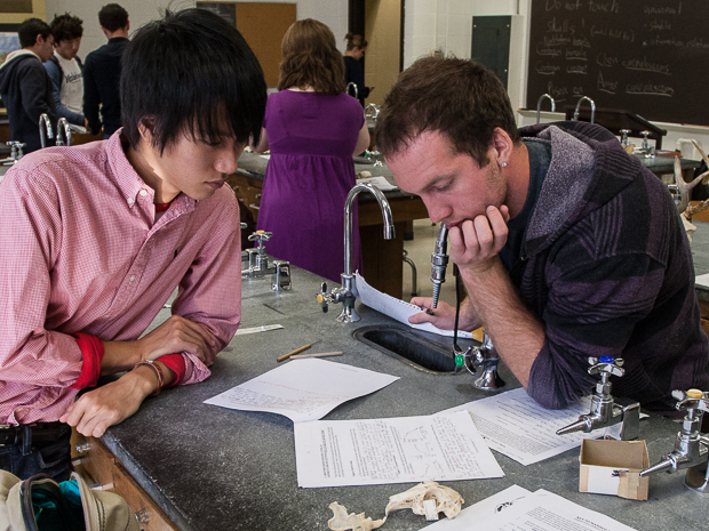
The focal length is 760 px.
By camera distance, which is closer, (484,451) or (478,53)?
(484,451)

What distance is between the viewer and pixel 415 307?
1888 millimetres

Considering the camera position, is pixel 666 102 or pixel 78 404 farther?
pixel 666 102

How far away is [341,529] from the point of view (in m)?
1.06

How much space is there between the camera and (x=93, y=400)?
1388mm

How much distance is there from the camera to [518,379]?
1.43 metres

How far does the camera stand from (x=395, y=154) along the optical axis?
1.35 metres

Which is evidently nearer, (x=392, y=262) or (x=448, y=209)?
(x=448, y=209)

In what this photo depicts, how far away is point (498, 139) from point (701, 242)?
74.4 inches

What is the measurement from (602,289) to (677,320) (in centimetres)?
24

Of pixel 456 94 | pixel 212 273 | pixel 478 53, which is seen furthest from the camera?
pixel 478 53

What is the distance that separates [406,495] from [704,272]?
178 cm

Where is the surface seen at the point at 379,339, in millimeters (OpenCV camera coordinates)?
(62, 187, 1916)

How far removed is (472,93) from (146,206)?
608mm

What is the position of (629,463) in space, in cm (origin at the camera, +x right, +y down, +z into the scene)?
(42, 30, 116)

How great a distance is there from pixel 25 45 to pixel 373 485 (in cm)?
496

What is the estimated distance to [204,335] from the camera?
1589mm

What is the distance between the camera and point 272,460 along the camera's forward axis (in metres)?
1.25

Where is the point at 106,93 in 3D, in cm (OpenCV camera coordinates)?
(-175, -122, 541)

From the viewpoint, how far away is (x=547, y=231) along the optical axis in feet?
4.29

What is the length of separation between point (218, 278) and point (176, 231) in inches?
7.7

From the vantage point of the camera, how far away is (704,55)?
232 inches

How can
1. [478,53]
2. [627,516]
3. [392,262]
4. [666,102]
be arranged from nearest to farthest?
[627,516] → [392,262] → [666,102] → [478,53]
